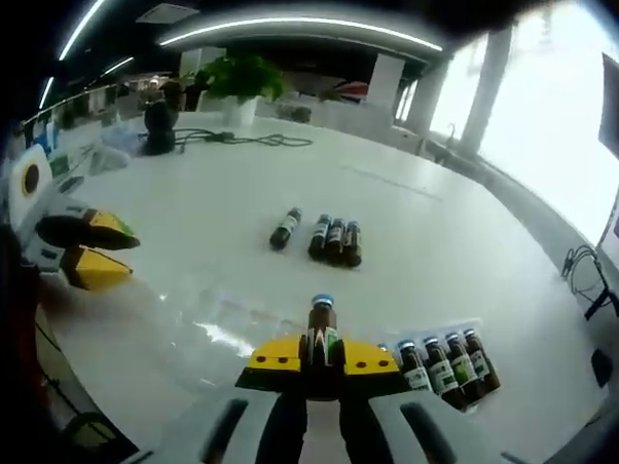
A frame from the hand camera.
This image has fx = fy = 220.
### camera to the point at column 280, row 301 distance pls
Its depth is about 0.176 m.

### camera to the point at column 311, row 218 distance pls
Its depth is about 0.291 m.

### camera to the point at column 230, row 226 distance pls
Its depth is about 0.248 m.

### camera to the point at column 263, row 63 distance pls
Its depth is about 0.621 m.

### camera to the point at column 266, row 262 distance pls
Its depth is about 0.211 m.

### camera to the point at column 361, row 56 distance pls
Its depth is about 3.613 m.

